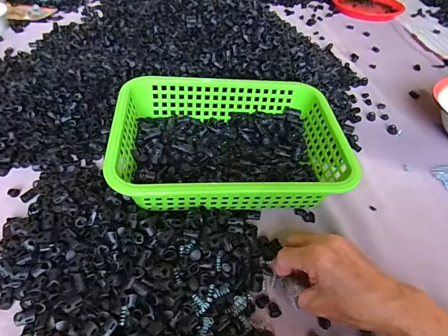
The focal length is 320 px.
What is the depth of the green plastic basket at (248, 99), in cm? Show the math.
Edge pixels: (103, 160), (358, 160)
True size ≈ 35.2 cm
Apparent size = 358 - 103 = 255 px
Depth = focal length * true size / apparent size = 320 * 35.2 / 255 = 44.2 cm
